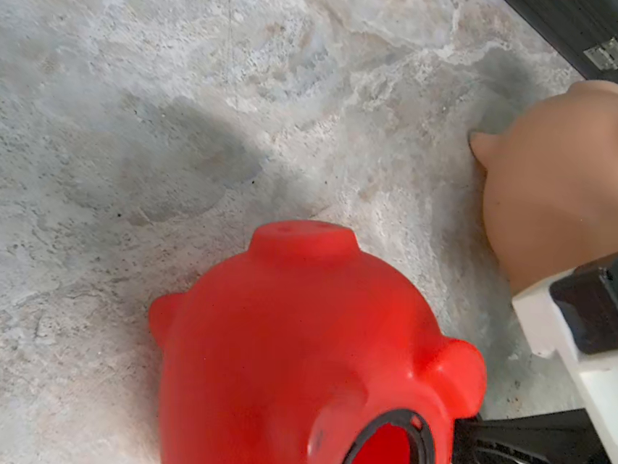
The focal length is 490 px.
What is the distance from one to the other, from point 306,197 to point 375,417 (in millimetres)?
142

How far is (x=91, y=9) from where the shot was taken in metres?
0.212

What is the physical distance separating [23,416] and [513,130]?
0.301 metres

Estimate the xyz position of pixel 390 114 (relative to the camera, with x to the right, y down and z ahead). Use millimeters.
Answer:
(50, -69, 307)

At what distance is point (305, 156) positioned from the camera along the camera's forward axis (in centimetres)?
26.7

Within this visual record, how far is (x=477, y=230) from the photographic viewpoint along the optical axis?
0.341 meters

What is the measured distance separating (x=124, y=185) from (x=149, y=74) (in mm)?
52

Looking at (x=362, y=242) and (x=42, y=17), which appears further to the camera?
(x=362, y=242)

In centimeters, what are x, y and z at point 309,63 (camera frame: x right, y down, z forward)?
(0.0, -9.0, 27.6)

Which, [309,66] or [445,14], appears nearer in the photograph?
[309,66]

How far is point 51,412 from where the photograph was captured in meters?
0.188

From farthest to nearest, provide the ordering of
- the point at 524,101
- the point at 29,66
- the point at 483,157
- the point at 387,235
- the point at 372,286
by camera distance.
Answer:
1. the point at 524,101
2. the point at 483,157
3. the point at 387,235
4. the point at 29,66
5. the point at 372,286

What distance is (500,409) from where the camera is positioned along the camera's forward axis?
13.15 inches

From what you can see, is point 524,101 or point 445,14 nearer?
point 445,14

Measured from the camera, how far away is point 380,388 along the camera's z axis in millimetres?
141

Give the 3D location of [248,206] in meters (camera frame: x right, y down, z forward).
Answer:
(-0.031, -0.012, 0.244)

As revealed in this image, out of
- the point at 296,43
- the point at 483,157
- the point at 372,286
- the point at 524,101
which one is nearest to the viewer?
the point at 372,286

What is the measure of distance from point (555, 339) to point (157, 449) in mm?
174

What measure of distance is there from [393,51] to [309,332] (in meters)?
0.227

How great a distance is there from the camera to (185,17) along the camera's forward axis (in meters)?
0.237

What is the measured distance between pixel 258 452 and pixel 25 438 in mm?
108

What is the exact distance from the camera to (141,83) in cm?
22.1

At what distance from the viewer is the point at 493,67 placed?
37.3 cm
